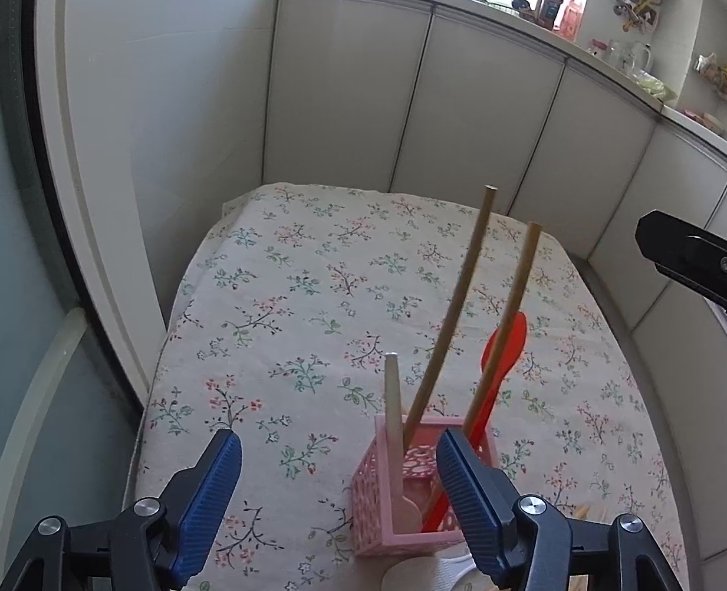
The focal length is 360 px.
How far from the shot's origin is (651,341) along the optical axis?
84.5 centimetres

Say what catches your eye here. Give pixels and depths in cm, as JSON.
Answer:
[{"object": "floral tablecloth", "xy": [315, 304], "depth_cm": 40.9}, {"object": "red spatula", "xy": [510, 348], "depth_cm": 20.2}, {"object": "pale wooden spoon", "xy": [394, 396], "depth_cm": 19.4}, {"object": "pink lattice utensil holder", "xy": [385, 509], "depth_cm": 16.3}, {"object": "white rice paddle", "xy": [418, 578], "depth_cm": 20.7}]

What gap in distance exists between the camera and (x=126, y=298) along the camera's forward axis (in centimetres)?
22.6

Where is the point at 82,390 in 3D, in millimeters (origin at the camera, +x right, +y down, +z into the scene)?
(-187, 58, 183)

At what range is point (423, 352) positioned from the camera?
389 millimetres

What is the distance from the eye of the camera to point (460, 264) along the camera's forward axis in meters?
0.53

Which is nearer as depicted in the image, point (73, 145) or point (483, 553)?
point (483, 553)

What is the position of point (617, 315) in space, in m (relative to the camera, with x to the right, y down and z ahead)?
(0.877, 0.038, 1.033)

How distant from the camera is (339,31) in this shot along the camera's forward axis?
0.79 meters

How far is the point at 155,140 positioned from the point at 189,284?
0.760ft

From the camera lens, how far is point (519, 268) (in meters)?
0.19

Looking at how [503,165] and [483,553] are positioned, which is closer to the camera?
[483,553]

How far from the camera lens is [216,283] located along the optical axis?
37.5 cm

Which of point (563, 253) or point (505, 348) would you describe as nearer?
point (505, 348)

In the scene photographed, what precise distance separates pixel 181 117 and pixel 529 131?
3.081ft

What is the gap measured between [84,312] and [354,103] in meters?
0.95

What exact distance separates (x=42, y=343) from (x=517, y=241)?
2.225ft

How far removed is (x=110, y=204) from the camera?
186 millimetres
